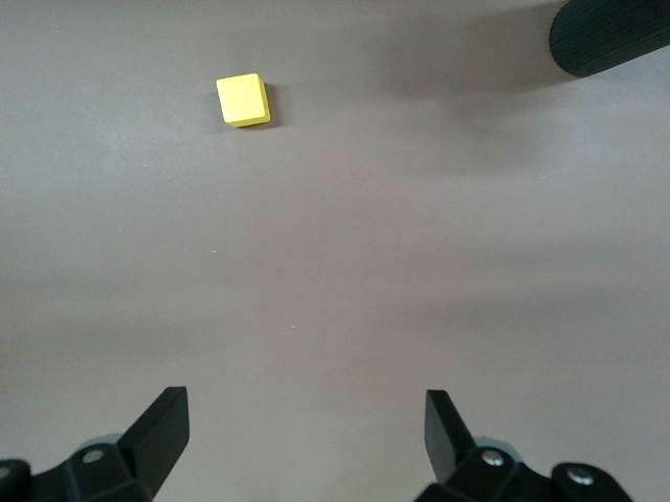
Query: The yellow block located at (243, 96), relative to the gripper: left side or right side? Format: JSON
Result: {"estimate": "left"}
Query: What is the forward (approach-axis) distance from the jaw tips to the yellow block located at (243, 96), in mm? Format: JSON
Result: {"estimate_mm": 333}
